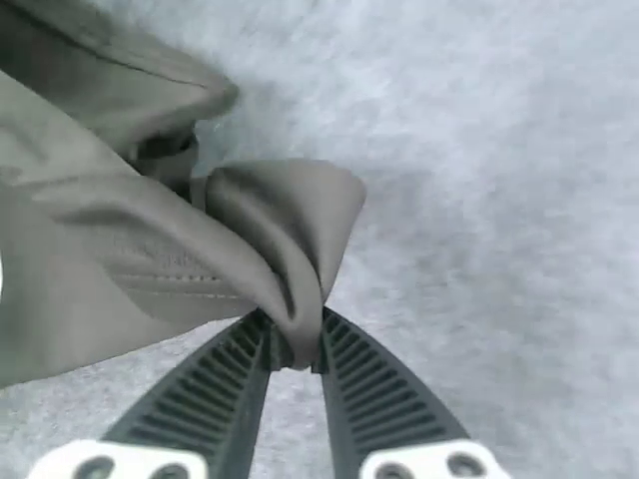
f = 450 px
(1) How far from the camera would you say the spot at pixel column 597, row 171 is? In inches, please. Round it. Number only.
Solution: 10
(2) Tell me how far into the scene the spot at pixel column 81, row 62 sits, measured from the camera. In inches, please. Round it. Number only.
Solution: 8
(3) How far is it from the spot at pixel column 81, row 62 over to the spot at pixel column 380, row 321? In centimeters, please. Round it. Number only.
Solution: 19
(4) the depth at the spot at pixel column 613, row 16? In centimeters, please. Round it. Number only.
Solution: 26
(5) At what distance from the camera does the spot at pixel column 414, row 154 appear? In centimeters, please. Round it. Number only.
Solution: 24
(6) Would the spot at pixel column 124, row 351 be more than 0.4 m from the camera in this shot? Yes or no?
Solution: No.
